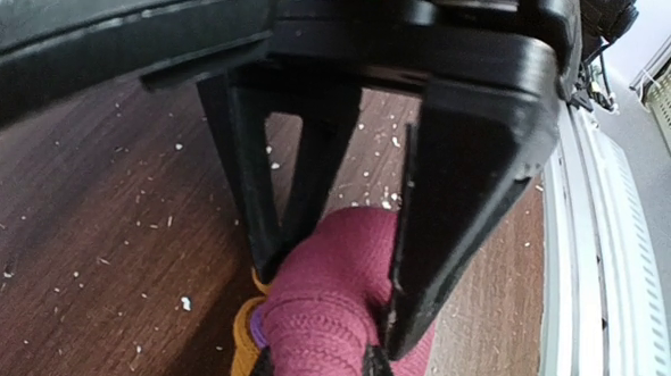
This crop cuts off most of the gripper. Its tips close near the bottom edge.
If I wanted my jaws lined up with the bundled purple-magenta sock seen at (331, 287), how far would I slide sideways, in inches?
Answer:
For the bundled purple-magenta sock: 0.1 inches right.
The bundled purple-magenta sock: how far in front of the fingers, along the direction the hand points, in inches?
Answer:
Roughly 0.4 inches.
